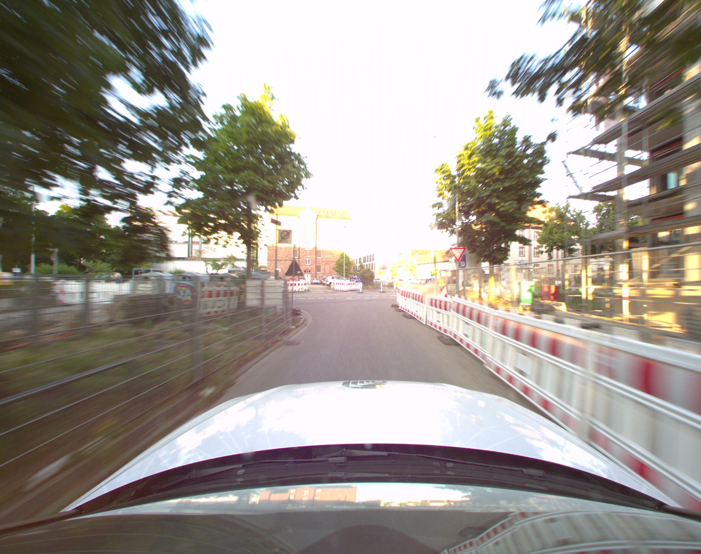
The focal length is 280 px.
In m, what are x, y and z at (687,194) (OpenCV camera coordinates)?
(11.18, -2.70, 8.70)

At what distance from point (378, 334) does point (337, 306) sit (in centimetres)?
765

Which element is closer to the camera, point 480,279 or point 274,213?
point 274,213

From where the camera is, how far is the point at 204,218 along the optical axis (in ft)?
27.6

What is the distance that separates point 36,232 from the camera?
6.48 feet

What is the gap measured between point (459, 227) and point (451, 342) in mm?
9188

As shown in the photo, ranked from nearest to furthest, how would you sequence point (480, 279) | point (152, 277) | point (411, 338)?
1. point (411, 338)
2. point (480, 279)
3. point (152, 277)

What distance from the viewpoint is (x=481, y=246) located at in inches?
616

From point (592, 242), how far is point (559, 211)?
33270mm

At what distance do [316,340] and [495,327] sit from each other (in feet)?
14.8

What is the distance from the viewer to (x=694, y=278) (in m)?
8.50

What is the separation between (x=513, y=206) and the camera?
11.0 metres

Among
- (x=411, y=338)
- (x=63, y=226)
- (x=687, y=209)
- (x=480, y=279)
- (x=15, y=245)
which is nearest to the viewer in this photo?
(x=15, y=245)

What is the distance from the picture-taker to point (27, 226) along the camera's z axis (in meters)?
1.91

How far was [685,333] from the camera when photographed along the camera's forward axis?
492cm

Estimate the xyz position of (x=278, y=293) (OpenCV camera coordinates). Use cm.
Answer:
(-231, 52, 898)

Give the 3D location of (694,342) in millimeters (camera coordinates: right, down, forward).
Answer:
(5850, 1096, 4463)

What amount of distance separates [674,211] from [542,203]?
4874 mm

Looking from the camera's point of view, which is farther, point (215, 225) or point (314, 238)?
point (314, 238)

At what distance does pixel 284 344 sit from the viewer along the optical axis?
7123 mm

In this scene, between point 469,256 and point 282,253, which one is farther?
point 282,253

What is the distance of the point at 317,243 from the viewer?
72.6m

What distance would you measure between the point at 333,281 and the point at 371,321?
29.4m
